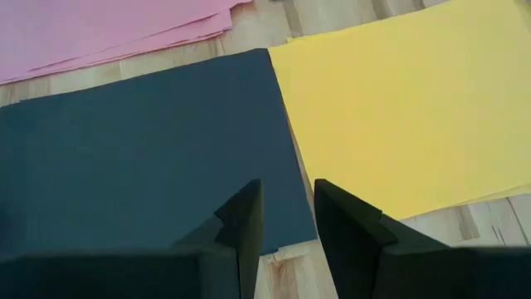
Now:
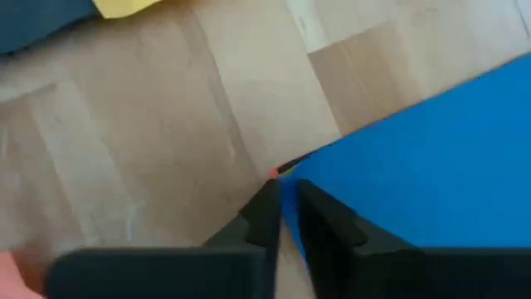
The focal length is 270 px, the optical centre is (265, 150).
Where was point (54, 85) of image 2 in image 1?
[303, 254]
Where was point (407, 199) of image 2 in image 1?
out of view
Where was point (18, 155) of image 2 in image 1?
[287, 278]
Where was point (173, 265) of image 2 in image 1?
on the gripper
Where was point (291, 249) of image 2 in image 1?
out of view
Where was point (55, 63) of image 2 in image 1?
[305, 247]
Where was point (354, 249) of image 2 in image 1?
on the gripper
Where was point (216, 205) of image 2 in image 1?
out of view
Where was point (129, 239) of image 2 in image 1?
out of view
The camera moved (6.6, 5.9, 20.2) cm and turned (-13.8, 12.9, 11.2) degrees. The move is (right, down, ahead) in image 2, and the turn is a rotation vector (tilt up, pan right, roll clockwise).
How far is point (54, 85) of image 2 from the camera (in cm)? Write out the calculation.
Match in image 1: (303, 254)
Lens distortion: small
Without the rotation = (303, 254) rotated by (13.8, -12.9, -11.2) degrees = (254, 181)
Disparity in x = 254 - 54 = 200 px
Pixels from centre = 254 - 265 = -11 px
Depth = (focal length * move right - pixels from centre * move ahead) / disparity = (270 * 6.6 - (-11) * 20.2) / 200 = (1782 - (-222.2)) / 200 = 2004.2 / 200 = 10.0 cm
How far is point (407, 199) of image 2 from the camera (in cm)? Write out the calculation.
Match in image 1: out of view, so can't triangulate
Depth ~ 11.8 cm
